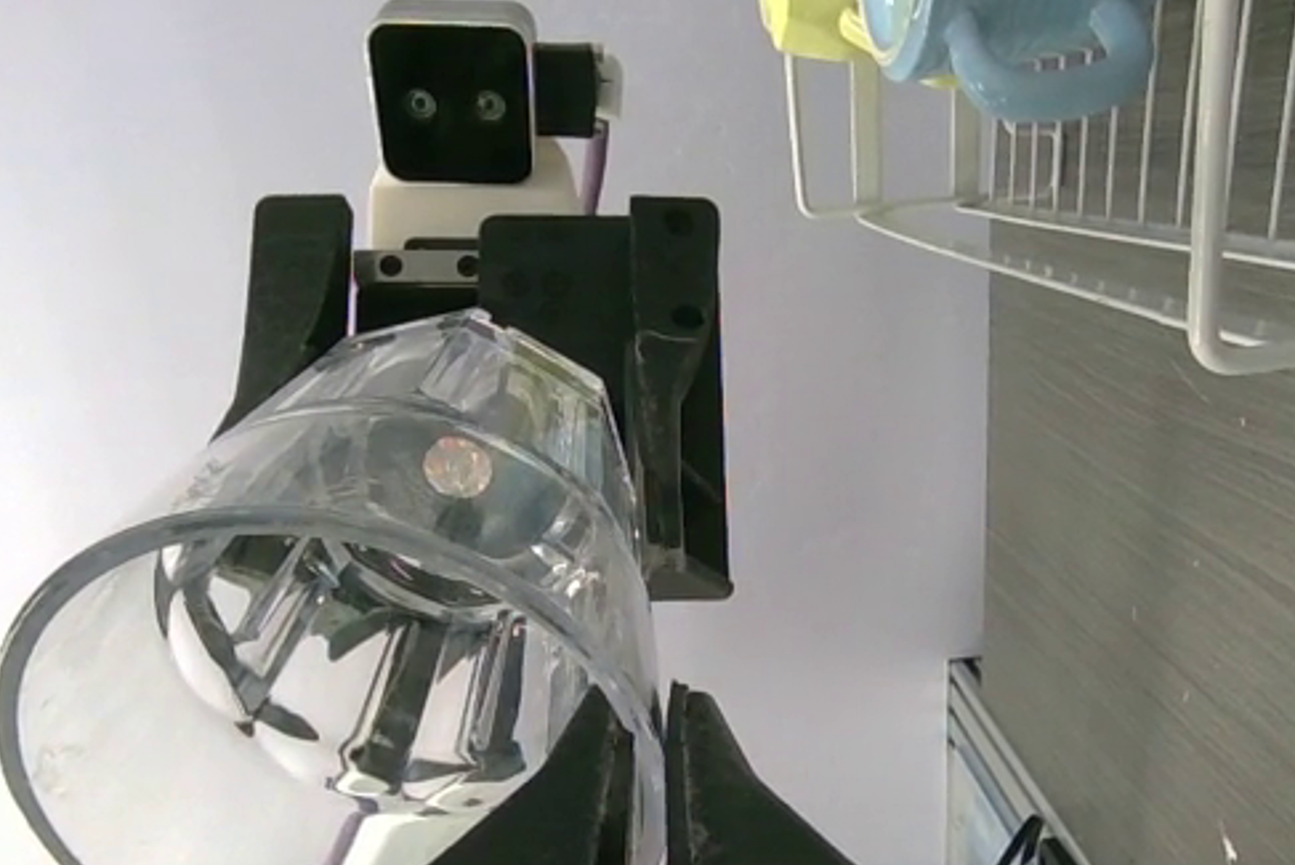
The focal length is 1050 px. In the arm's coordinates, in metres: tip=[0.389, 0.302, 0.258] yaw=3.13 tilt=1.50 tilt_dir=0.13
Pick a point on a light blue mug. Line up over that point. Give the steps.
Light blue mug: at (966, 3)
Going straight down, the gripper lands at: (651, 706)
Gap right in the image ≈ -0.267 m, after correcting for the viewing angle (in raw pixels, the point is right of the landing spot)
Gap up in the image ≈ -0.053 m, after correcting for the viewing angle (in raw pixels, the point is above the landing spot)
Image right, in the arm's axes = (cos(yaw), sin(yaw)) = (cos(3.13), sin(3.13)) = (-1.000, 0.012)
Image up, in the arm's axes = (-sin(yaw), cos(yaw)) = (-0.012, -1.000)
Move = gap right * image right + gap up * image up = -0.267 * (-1.000, 0.012) + (-0.053) * (-0.012, -1.000) = (0.268, 0.050) m
Goal = tip + move = (0.389, 0.302) + (0.268, 0.050) = (0.657, 0.352) m
Distance to move = sqrt(0.268^2 + 0.050^2) = 0.273 m
Lined up already (within 0.02 m)? 0.273 >= 0.02, so no
